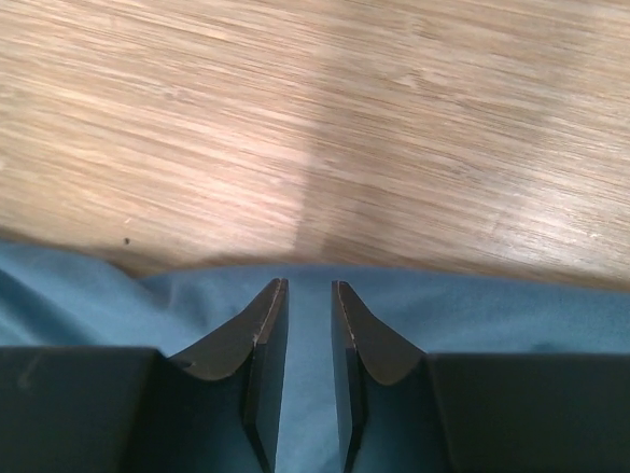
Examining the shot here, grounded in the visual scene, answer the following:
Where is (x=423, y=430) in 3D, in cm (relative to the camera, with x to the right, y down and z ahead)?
(1.0, 1.8, 3.8)

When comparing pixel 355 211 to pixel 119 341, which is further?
pixel 119 341

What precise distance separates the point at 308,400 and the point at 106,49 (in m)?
0.163

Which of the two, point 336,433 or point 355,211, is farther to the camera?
point 336,433

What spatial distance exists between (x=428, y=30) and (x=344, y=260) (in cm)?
8.5

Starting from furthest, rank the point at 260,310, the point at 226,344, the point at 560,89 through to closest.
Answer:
the point at 560,89, the point at 260,310, the point at 226,344

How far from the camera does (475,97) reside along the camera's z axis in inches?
5.38

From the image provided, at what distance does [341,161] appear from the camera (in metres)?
0.153

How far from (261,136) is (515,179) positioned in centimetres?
9.1

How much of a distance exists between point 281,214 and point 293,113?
0.127ft

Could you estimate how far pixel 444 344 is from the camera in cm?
15.6

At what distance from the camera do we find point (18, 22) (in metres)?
0.167

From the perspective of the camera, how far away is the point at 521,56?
0.426 ft

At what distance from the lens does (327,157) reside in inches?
6.07

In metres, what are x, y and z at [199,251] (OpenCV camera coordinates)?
(-0.049, 0.006, 0.180)

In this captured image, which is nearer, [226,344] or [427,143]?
[226,344]

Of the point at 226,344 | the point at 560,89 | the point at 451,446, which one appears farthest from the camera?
the point at 560,89

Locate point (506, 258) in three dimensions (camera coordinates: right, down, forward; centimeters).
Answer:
(6.8, 0.8, 15.0)

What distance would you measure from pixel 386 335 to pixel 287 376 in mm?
97

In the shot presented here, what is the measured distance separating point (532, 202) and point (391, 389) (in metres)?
0.122

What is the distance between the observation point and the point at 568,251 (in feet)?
0.473

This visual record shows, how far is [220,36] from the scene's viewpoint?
0.491 ft

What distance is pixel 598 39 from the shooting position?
0.124m
